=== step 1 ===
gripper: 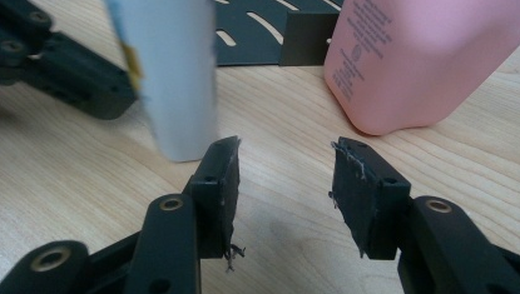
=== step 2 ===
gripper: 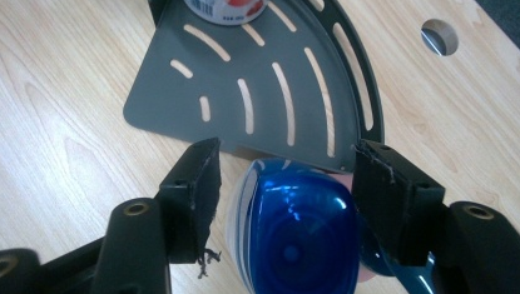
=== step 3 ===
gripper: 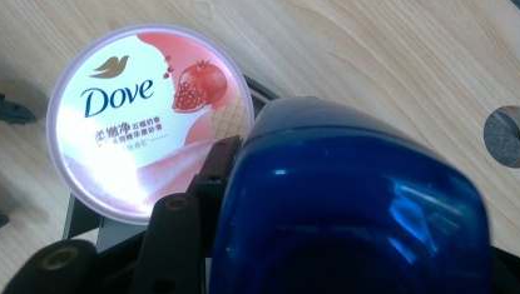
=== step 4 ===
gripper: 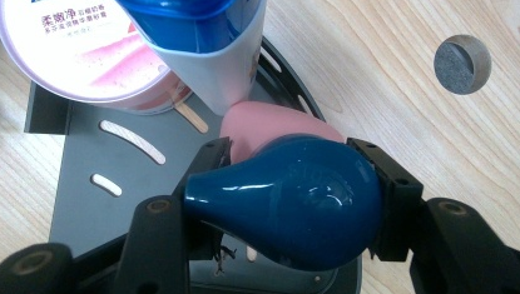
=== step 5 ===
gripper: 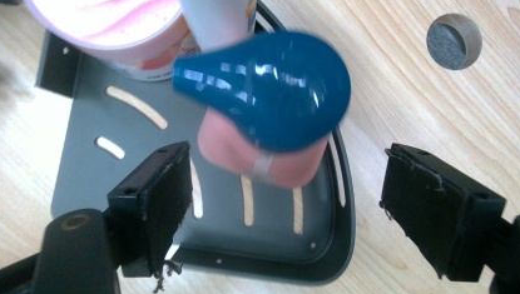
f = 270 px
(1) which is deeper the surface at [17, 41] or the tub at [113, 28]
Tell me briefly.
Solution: The surface at [17, 41] lies farther out.
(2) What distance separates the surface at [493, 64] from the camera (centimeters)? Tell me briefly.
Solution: Around 23.6 cm.
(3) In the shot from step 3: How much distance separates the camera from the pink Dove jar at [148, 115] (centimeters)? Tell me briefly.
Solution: Looks like 12.7 cm.
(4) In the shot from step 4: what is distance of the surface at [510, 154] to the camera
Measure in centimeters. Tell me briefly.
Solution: 22.9 cm or so.
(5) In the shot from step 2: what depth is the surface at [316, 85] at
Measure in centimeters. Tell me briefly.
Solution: The surface at [316, 85] sits about 27.5 cm away.
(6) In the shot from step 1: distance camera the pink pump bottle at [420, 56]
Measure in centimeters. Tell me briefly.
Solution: 11.5 cm from the camera.
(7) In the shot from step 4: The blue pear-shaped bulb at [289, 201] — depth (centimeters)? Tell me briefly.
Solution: 7.3 cm or so.
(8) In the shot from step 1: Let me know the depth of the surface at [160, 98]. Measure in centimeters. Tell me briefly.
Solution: 10.7 cm or so.
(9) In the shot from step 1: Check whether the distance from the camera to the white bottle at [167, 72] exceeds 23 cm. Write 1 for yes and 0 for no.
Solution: 0
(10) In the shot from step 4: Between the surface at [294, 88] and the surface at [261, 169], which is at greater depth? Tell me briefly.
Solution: The surface at [294, 88], by depth.
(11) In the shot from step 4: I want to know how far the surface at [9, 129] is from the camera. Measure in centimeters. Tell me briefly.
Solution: Looks like 20.2 cm.
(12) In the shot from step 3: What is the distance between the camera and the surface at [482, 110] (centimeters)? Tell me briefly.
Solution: Depth: 21.5 cm.
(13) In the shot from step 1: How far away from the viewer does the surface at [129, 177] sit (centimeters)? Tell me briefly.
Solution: It's roughly 13.5 cm from the lens.
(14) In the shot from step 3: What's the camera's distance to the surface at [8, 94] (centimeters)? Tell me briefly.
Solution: I'd estimate 19.5 cm.
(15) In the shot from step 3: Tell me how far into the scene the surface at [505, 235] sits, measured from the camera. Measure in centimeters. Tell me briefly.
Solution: I'd say 20.7 cm.
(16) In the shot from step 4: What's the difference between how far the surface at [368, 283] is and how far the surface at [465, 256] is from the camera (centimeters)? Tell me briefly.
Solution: Roughly 16.6 cm farther from the camera.
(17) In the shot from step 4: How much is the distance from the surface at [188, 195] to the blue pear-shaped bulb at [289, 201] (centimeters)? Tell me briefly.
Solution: Roughly 2.8 cm in a straight line.
